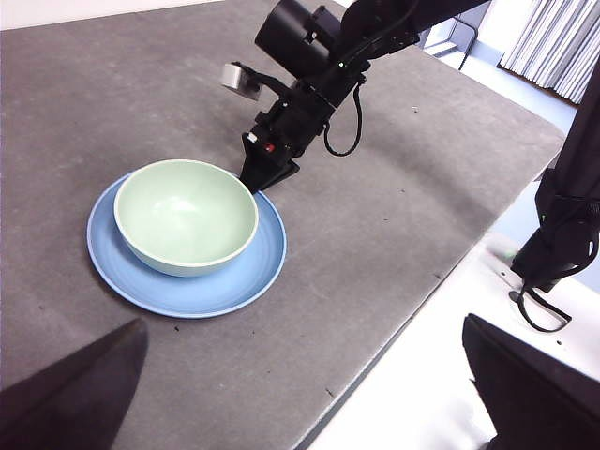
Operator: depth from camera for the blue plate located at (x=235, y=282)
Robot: ~0.457 metres.
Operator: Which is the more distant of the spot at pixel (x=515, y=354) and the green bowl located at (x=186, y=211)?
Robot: The green bowl located at (x=186, y=211).
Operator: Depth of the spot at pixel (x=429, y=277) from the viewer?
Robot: ~0.537 metres.
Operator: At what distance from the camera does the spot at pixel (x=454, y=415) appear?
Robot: ~0.411 metres.
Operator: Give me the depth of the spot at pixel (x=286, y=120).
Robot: ~0.482 metres.
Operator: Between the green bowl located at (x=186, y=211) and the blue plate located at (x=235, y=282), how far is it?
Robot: ~0.109 metres.
